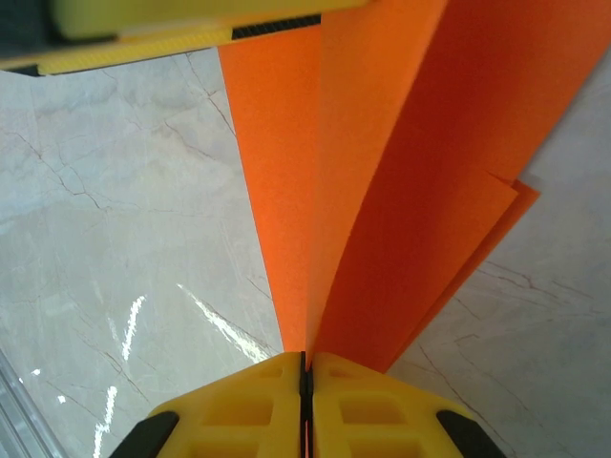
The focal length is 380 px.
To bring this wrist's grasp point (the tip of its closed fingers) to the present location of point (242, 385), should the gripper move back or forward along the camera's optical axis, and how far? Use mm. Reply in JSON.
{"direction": "back", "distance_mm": 20}

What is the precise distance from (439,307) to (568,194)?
3.2 cm

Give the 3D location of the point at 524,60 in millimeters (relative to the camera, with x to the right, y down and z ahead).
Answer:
(38, -29, 64)

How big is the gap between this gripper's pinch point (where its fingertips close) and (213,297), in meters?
0.043

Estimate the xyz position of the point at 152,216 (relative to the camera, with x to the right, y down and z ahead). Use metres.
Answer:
(-0.053, -0.005, 0.132)

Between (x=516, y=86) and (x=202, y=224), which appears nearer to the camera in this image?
(x=516, y=86)

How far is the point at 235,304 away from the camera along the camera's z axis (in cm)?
11.5

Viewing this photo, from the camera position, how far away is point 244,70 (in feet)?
0.325

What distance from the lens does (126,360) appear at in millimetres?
157

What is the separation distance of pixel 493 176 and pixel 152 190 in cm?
10.7

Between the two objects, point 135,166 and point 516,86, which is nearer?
point 516,86

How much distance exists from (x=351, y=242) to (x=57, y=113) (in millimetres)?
147

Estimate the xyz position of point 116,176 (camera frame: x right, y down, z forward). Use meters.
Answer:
(-0.070, -0.020, 0.141)

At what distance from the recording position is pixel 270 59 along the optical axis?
95 millimetres

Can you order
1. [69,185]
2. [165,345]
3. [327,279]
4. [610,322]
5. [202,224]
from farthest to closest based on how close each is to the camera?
[69,185]
[165,345]
[202,224]
[327,279]
[610,322]

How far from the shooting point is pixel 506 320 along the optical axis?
0.074 meters

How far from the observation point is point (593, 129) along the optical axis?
62 mm

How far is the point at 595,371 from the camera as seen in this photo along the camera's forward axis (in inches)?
2.62

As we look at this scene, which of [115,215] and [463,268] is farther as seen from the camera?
[115,215]

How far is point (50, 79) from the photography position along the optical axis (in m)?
0.159

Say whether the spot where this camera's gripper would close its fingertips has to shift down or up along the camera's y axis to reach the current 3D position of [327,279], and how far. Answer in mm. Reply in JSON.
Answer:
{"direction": "up", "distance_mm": 23}

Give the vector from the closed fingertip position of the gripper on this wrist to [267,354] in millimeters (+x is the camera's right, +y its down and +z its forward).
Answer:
(-11, 2, 18)

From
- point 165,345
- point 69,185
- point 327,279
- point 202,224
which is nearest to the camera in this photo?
point 327,279

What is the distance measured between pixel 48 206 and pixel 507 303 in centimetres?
19.3

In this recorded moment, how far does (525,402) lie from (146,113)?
13.2 centimetres

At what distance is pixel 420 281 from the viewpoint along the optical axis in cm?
8.0
